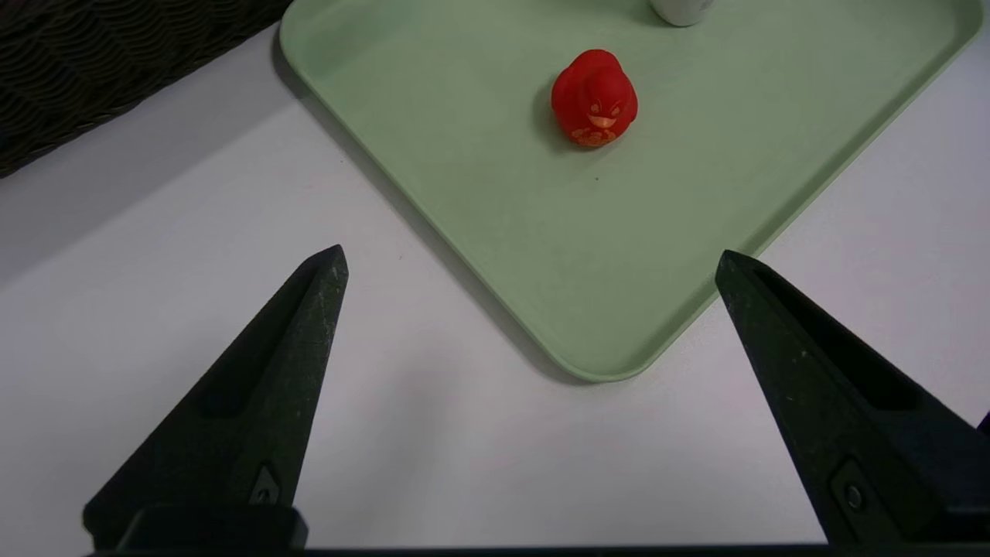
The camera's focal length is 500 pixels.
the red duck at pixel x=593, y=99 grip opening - 4.2 cm.
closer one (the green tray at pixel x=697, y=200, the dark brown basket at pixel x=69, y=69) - The dark brown basket.
